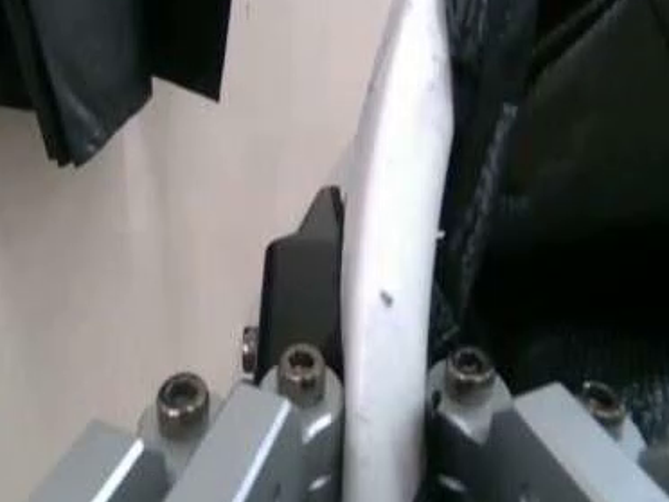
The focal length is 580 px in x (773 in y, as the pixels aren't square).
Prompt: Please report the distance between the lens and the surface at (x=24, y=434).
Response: Looks like 42.1 cm.

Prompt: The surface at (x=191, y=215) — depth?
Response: 48.9 cm, roughly.

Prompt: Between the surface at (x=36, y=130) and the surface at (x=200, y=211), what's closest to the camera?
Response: The surface at (x=36, y=130) is in front.

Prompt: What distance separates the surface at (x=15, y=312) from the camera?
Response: I'd estimate 38.9 cm.

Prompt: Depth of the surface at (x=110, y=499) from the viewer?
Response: It's roughly 7.0 cm from the lens.

